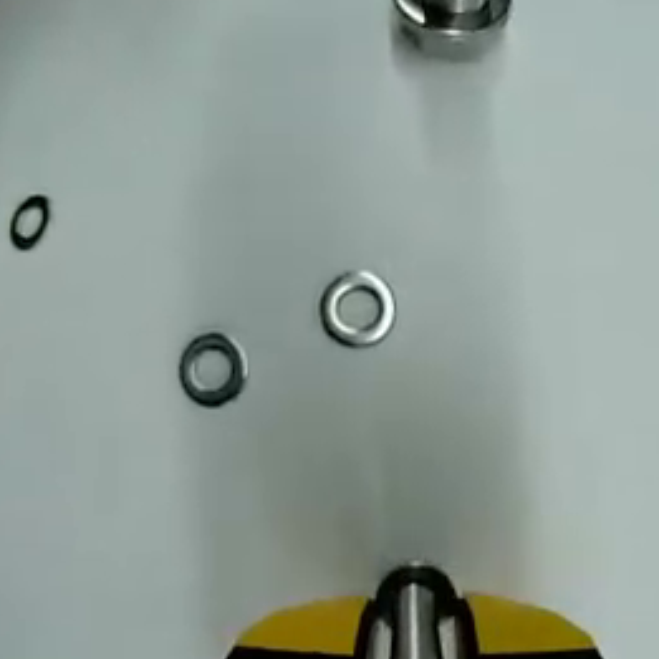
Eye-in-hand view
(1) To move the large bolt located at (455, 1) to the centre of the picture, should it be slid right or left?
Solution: left
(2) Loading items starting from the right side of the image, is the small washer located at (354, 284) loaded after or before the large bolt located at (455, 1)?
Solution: after
